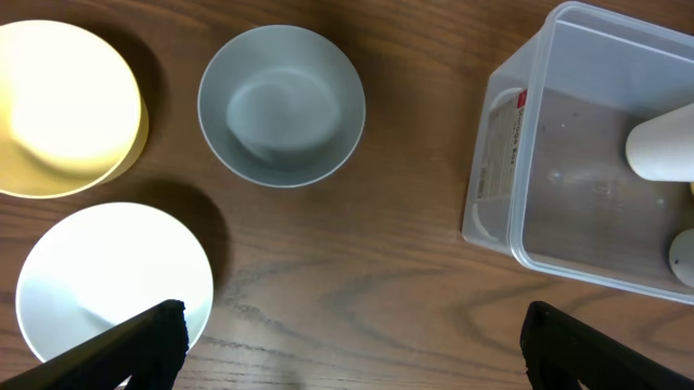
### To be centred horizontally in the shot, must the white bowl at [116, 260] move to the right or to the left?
Right.

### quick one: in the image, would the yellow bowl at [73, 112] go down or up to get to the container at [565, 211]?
Down.

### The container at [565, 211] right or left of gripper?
Right.

